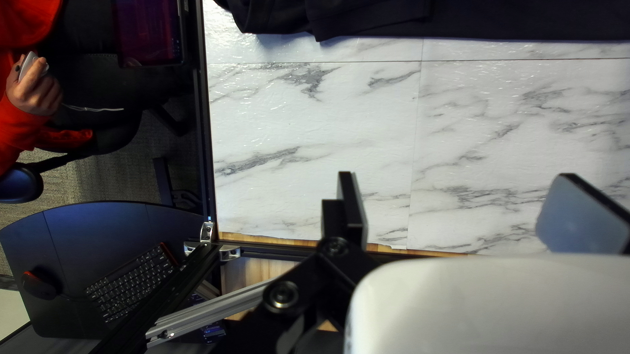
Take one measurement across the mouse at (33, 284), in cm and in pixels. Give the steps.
Actual size ≈ 9.8 cm
Edges: (21, 277), (54, 297)
Size in the image = √((54 - 21)² + (297 - 277)²) = 39 px
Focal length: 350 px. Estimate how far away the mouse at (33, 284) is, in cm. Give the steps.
Distance = focal length · actual size / size in the image = 350 · 9.8 / 39 = 87.9 cm
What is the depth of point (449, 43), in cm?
45.1
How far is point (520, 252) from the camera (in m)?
0.504
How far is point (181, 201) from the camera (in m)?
1.552
